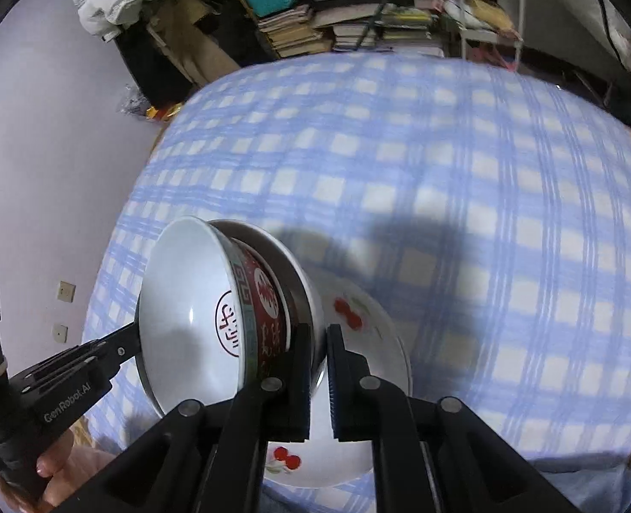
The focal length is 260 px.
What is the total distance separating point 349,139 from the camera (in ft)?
0.868

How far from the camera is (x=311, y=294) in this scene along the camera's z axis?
0.405 feet

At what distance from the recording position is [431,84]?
0.260 metres

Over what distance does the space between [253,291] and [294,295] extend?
0.086ft

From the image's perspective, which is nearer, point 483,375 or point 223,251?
point 223,251

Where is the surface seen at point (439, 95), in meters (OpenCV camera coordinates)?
(0.150, -0.195, 0.251)

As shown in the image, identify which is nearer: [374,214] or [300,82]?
[374,214]

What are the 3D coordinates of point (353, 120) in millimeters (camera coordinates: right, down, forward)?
(43, -156, 273)

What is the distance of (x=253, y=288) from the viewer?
0.356 ft

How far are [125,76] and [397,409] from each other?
1388mm

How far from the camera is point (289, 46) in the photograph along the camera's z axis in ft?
2.618

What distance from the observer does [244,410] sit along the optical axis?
0.064 meters

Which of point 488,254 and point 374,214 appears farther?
point 374,214

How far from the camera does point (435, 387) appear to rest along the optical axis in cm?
17.3

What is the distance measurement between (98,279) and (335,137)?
0.495m

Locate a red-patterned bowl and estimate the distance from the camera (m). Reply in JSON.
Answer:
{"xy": [268, 318], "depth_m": 0.109}

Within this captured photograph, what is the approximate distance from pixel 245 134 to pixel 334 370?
1.091 feet

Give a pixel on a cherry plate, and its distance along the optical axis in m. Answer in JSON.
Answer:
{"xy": [357, 322], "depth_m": 0.193}

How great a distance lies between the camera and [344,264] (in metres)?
0.228

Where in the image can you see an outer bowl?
(304, 275)
